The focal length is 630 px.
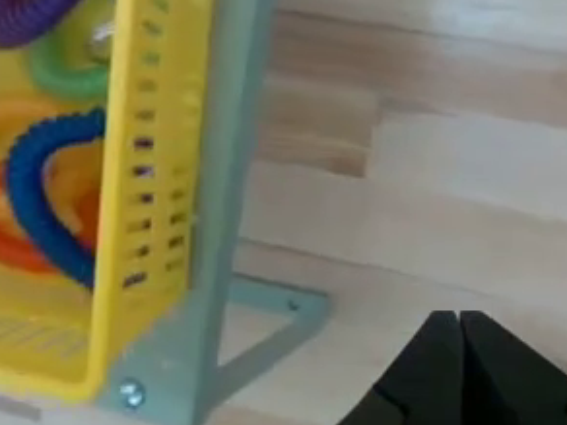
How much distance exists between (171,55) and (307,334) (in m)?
0.177

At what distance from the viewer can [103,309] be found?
0.157 m

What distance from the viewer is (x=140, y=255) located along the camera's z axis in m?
0.176

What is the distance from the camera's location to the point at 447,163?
313mm

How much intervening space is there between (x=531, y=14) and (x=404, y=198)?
110 millimetres

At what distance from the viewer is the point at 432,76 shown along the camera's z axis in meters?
0.313

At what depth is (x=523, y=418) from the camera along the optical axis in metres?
0.065

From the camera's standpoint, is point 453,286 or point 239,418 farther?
point 239,418

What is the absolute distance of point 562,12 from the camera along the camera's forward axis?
287 millimetres

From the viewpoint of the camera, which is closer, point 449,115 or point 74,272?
point 74,272

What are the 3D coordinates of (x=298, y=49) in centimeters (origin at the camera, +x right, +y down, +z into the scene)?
(0.9, -8.6, 34.1)

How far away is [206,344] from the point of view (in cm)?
21.3

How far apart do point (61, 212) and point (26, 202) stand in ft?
0.035

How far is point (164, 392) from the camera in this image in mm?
219

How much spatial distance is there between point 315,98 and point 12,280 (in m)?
0.176

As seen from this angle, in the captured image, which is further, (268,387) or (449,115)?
(268,387)

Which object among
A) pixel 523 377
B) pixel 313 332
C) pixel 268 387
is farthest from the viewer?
pixel 268 387

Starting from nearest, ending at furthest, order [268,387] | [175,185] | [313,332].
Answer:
[175,185] → [313,332] → [268,387]

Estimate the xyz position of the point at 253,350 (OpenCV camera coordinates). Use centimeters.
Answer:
(-1.1, 5.6, 25.9)

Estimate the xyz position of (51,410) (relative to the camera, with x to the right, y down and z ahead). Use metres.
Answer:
(-0.139, 0.122, 0.413)

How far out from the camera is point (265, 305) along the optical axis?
0.356 m

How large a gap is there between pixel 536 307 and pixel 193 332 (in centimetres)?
17.7
